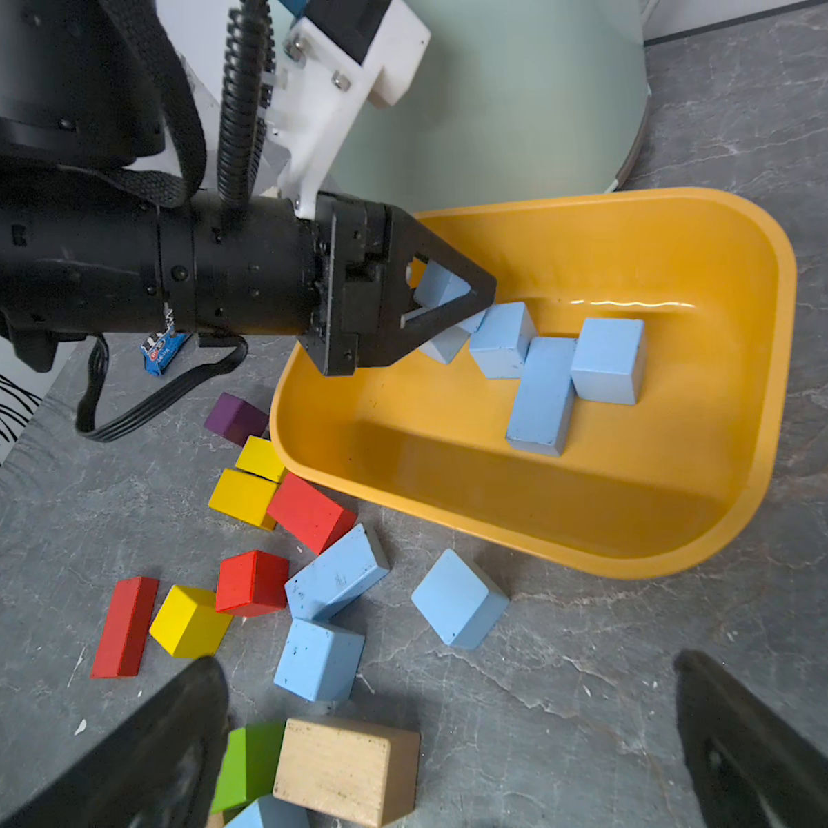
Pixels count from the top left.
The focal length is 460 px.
- What forward distance along the gripper's pointing direction separates the fingertips from the plain-wood block at pixel (346, 774)? Answer in meters.
= 0.052
- Checking: how far is the yellow tub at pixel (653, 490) from my camera right now? Answer in meters.
= 0.220
- fingertips to the smooth red brick at pixel (120, 651), forward component along the gripper's axis only? Answer in meters.
= 0.148
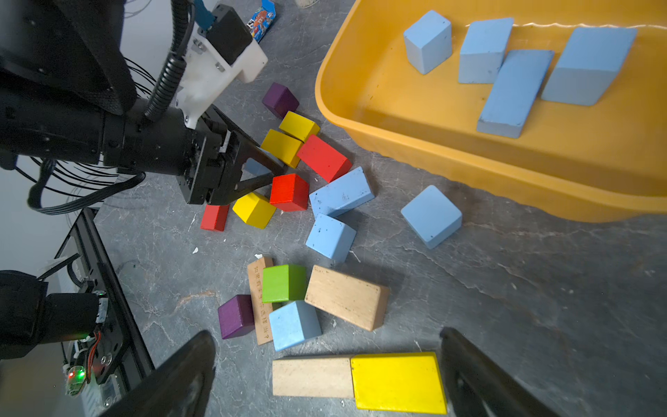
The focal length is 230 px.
- What forward distance along the gripper's pointing direction separates the fingertips from the cube at pixel (431, 214)? Answer in meters.
= 0.083
- Checking: how far is the long blue brick at pixel (524, 67) from my camera right now? Answer in meters.
= 0.174
- fingertips to the yellow tray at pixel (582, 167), forward component along the gripper's axis only? Answer in meters.
= 0.088
